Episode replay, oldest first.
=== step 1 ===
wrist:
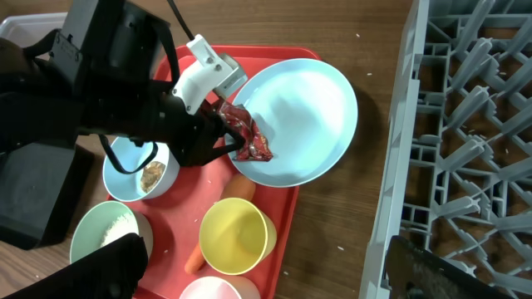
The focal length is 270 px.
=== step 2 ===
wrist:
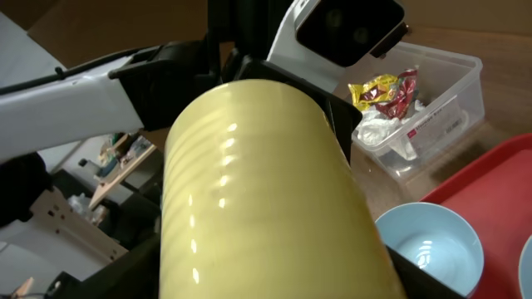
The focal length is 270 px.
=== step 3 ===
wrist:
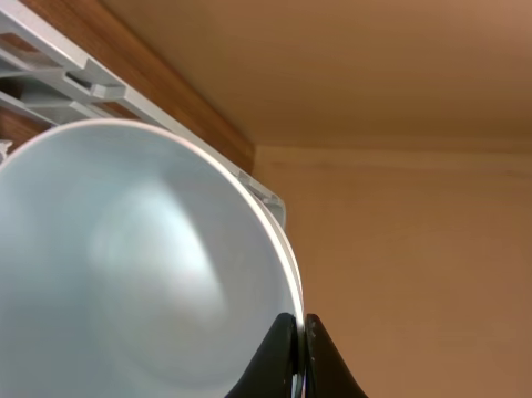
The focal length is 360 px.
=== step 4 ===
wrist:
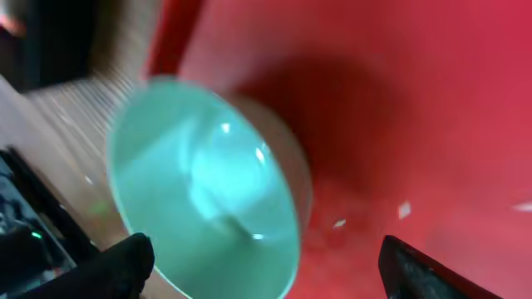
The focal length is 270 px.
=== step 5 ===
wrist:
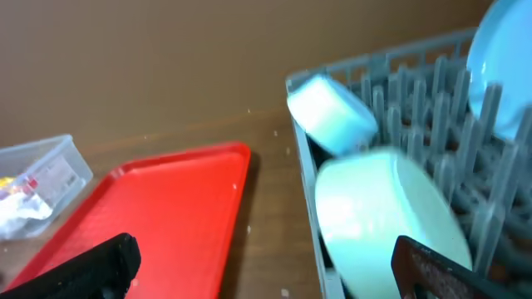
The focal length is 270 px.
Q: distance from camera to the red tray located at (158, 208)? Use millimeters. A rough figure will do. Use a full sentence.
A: The distance from the camera to the red tray located at (158, 208) comes out to 418 millimeters.
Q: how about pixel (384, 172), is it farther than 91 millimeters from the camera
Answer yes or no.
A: Yes.
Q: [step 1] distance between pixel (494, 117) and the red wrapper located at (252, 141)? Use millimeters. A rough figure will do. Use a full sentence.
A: distance from pixel (494, 117) to the red wrapper located at (252, 141) is roughly 280 millimeters
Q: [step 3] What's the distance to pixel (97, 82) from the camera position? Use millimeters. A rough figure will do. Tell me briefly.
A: In camera coordinates, pixel (97, 82) has a depth of 220 millimeters.
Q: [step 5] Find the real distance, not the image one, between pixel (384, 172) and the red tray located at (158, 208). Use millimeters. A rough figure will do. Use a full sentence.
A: The segment joining pixel (384, 172) and the red tray located at (158, 208) has a length of 355 millimeters.
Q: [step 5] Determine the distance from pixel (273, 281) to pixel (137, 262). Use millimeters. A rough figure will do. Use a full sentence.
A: The real-world distance between pixel (273, 281) and pixel (137, 262) is approximately 207 millimeters.
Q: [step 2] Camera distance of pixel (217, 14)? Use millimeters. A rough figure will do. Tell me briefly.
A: Pixel (217, 14) lies at roughly 202 millimeters from the camera.
